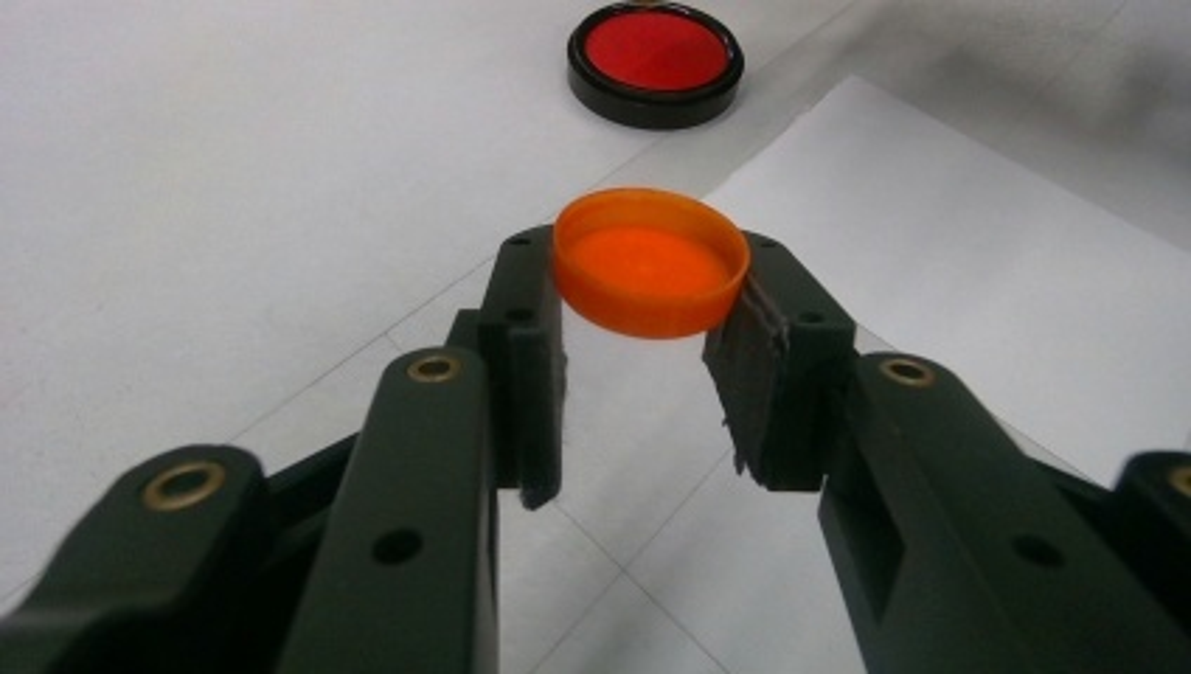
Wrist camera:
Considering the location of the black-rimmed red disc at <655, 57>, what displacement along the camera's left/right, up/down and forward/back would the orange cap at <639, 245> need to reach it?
1.6 cm to the right, 9.1 cm up, 12.4 cm forward
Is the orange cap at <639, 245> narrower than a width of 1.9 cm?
no
